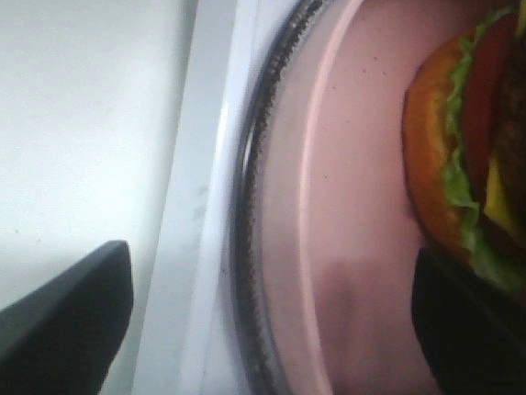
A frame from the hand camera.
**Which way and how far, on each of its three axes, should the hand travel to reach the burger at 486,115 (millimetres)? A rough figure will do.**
right: 72 / up: 29 / forward: 50

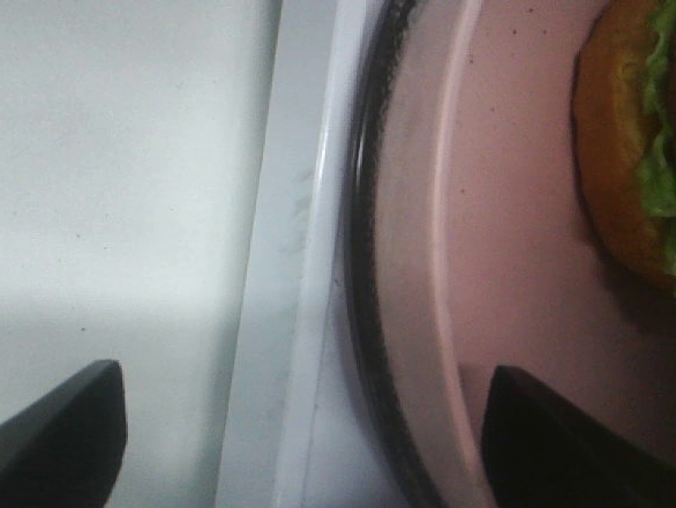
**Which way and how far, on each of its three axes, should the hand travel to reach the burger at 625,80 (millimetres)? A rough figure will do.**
right: 84 / up: 61 / forward: 55

